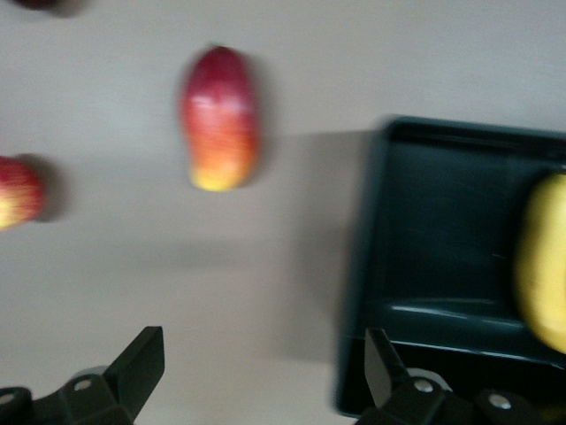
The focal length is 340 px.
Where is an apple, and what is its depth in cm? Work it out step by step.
Position in the image: (17, 190)
Endpoints: (23, 159), (23, 222)
Size in pixels = 222 - 159 = 63 px
Physical size ≈ 6.1 cm
Distance = focal length * physical size / size in pixels = 340 * 6.1 / 63 = 32.9 cm
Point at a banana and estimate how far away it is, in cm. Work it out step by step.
Position in the image: (545, 275)
Endpoints: (539, 183), (539, 340)
Size in pixels = 340 - 183 = 157 px
Physical size ≈ 15.1 cm
Distance = focal length * physical size / size in pixels = 340 * 15.1 / 157 = 32.7 cm
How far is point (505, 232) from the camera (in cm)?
33.5
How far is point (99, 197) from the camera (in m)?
0.359
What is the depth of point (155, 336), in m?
0.141
